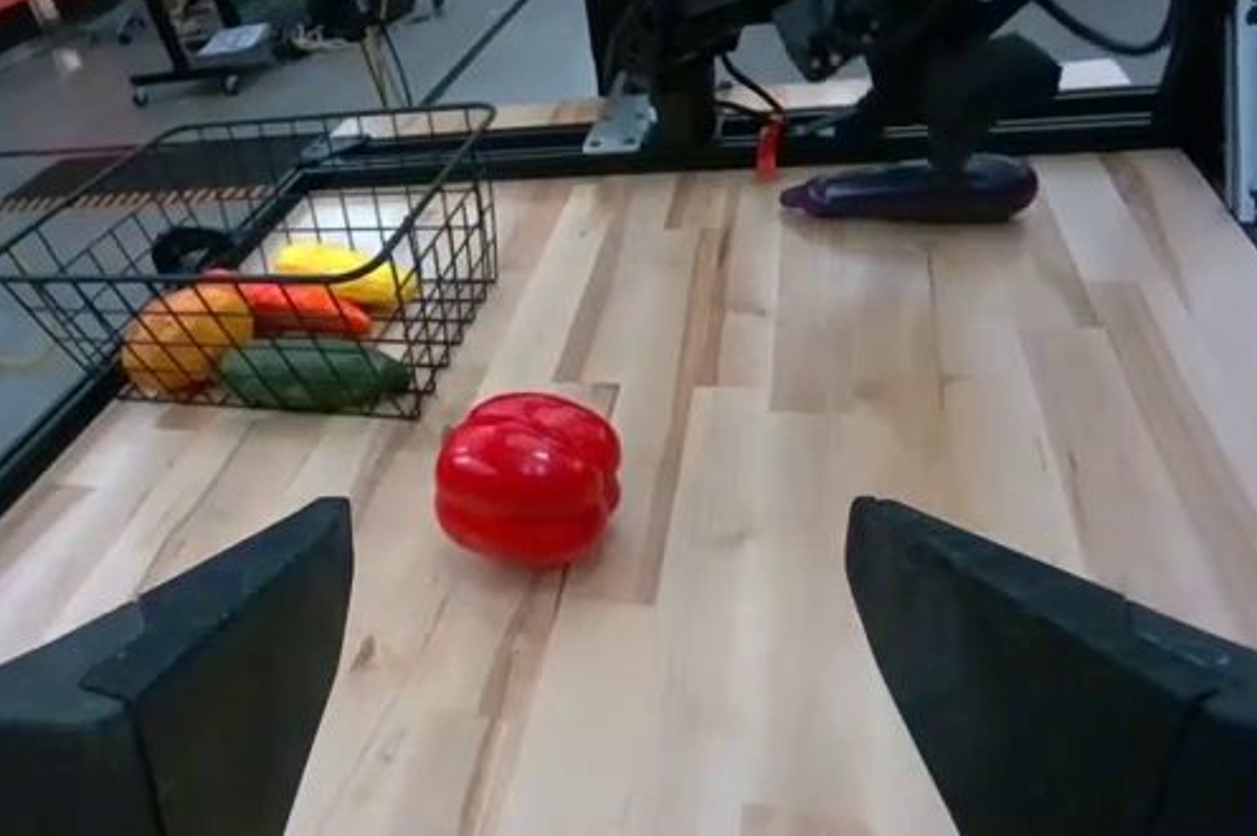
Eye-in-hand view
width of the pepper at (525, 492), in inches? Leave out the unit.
3.3
